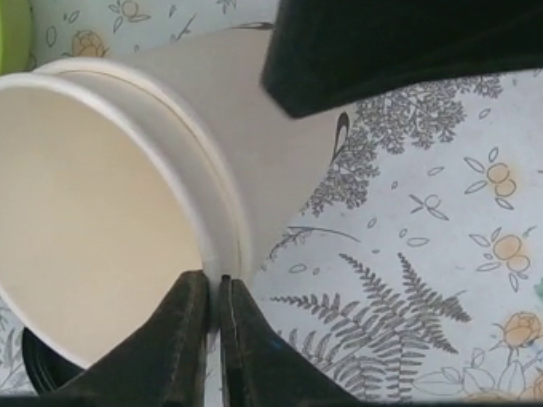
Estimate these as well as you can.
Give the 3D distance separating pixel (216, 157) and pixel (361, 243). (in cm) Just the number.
17.7
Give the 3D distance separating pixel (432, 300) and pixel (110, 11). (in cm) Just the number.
21.0
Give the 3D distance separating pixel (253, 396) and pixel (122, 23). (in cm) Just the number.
25.2
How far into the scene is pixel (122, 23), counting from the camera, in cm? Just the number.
29.4
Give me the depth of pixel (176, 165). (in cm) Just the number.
13.6
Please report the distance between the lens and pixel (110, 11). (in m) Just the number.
0.293
